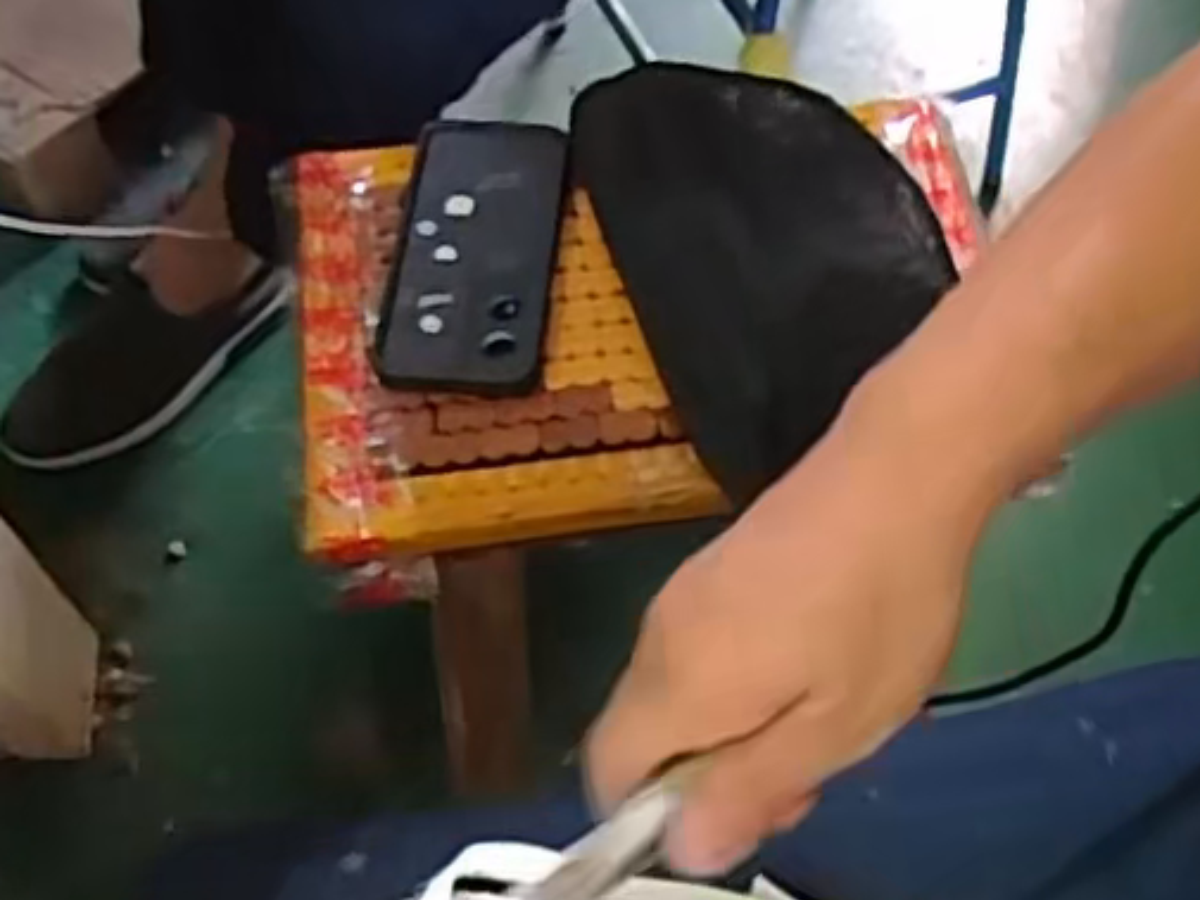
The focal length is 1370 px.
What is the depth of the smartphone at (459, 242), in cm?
69.0
